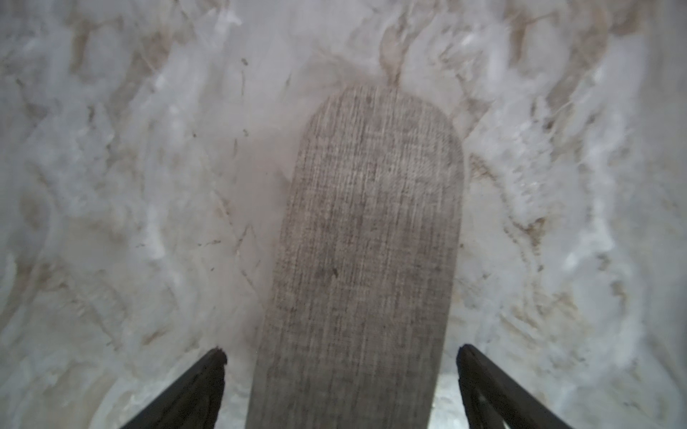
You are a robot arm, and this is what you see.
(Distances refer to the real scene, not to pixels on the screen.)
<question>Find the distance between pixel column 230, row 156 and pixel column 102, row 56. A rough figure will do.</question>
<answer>My estimate is 7cm.</answer>
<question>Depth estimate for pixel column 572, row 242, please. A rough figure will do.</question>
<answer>Looks like 11cm.</answer>
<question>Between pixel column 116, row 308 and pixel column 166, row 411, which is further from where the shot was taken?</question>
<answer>pixel column 116, row 308</answer>
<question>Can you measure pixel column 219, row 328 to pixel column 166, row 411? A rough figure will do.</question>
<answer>Straight line: 4cm.</answer>
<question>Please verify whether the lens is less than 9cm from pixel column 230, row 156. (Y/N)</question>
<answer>N</answer>
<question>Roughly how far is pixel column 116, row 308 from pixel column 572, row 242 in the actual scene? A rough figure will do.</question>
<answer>My estimate is 21cm.</answer>
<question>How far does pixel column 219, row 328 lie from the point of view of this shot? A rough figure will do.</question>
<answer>I'd estimate 11cm.</answer>
